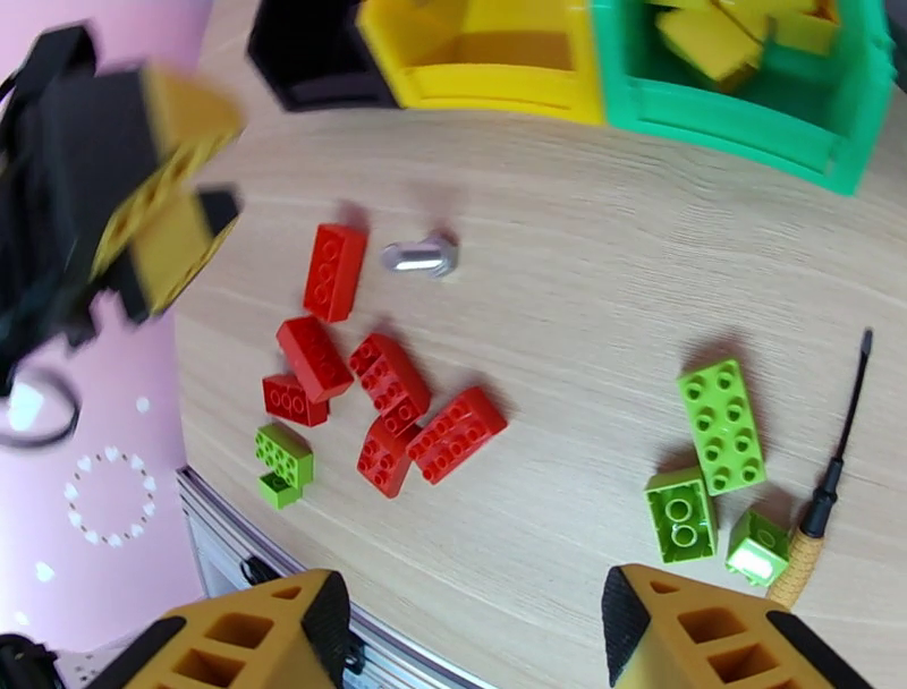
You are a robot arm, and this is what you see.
To approach the orange-handled screwdriver at (833, 477) from its side facing toward the gripper, should you come in from the right or left, in the camera's view?
Answer:
left
Is the orange-handled screwdriver at (833, 477) most distant from the right or left edge of the photo?
Answer:
left
